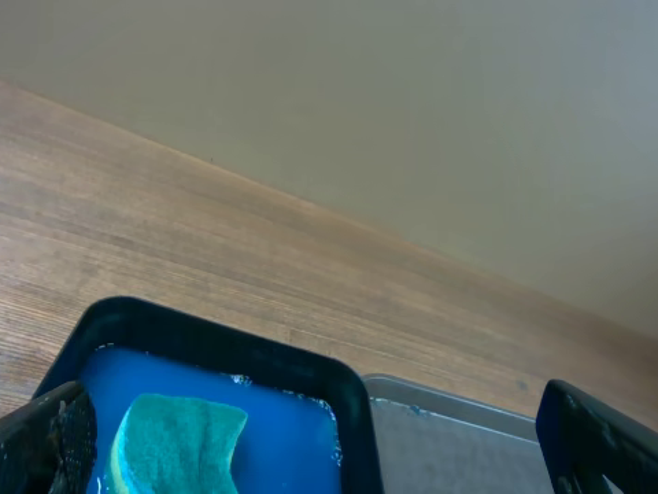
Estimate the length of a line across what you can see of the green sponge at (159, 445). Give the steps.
Physical span ≈ 6.0 cm
Opposite edges: (114, 441), (232, 453)
Span in the image = √((232 − 114)² + (453 − 441)²) = 119 px
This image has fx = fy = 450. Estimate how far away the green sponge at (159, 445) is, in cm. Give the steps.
Depth = focal length × physical span ÷ span in the image = 450 × 6.0 ÷ 119 = 22.7 cm
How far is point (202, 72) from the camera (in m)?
0.531
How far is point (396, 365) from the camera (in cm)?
40.8
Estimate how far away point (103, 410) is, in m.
0.252
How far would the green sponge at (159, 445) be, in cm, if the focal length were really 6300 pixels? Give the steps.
Depth = focal length × physical span ÷ span in the image = 6300 × 6.0 ÷ 119 = 317.6 cm
